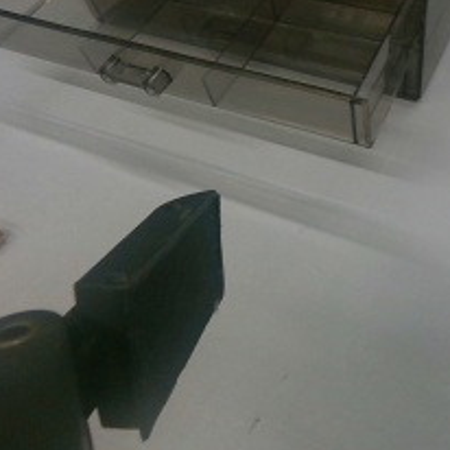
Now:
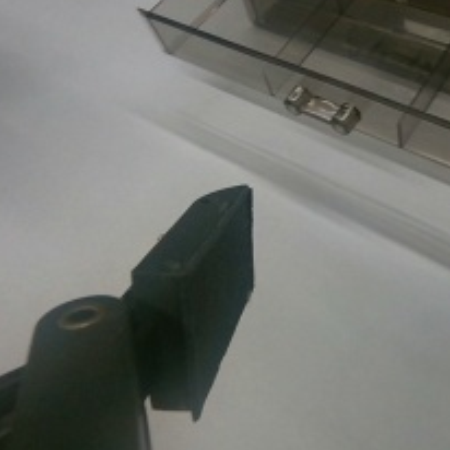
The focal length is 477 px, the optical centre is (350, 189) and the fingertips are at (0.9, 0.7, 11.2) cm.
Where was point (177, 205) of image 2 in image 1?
[12, 191]
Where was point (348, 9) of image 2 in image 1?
out of view
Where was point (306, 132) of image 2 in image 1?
[143, 110]
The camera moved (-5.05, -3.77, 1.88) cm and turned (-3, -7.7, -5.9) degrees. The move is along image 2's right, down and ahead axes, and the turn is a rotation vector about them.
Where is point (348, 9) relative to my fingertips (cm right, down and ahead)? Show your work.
In image 1: out of view, so can't triangulate
Depth by eye ~ 25.8 cm
Right of the camera = (x - centre x) * depth / focal length = (348 - 350) * 25.8 / 477 = -0.1 cm
Down from the camera = (y - centre y) * depth / focal length = (9 - 189) * 25.8 / 477 = -9.7 cm
From the fingertips = (right, down, depth) - fingertips = (-0.1, -9.7, 25.8) - (0.9, 0.7, 11.2) = (-1.0, -10.4, 14.6) cm
Between the fingers? no
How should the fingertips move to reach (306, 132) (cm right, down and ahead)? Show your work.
In image 1: (143, 110)
Lens distortion: small
Corrected for the turn = (143, 110) rotated by (3, 7.7, 5.9) degrees = (223, 71)
Shift in x = 223 - 306 = -83 px
Pixels from centre = 223 - 350 = -127 px
Depth = (focal length * move right - pixels from centre * move ahead) / shift = (477 * (-5.05) - (-127) * 1.88) / (-83) = (-2408.85 - (-238.76)) / (-83) = -2170.09 / (-83) = 26.1 cm
Right of the camera = (x - centre x) * depth / focal length = (306 - 350) * 26.1 / 477 = -2.4 cm
Down from the camera = (y - centre y) * depth / focal length = (132 - 189) * 26.1 / 477 = -3.1 cm
From the fingertips = (right, down, depth) - fingertips = (-2.4, -3.1, 26.1) - (0.9, 0.7, 11.2) = (-3.3, -3.8, 14.9) cm
Between the fingers? no
